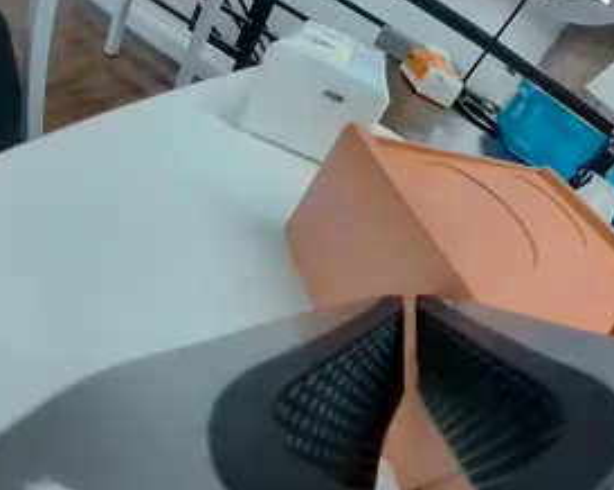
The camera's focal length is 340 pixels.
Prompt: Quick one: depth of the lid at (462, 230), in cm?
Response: ~15.2 centimetres

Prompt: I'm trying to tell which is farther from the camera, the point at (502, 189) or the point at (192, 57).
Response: the point at (192, 57)

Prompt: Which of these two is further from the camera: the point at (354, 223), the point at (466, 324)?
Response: the point at (354, 223)

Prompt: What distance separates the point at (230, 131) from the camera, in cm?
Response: ~24.7 centimetres

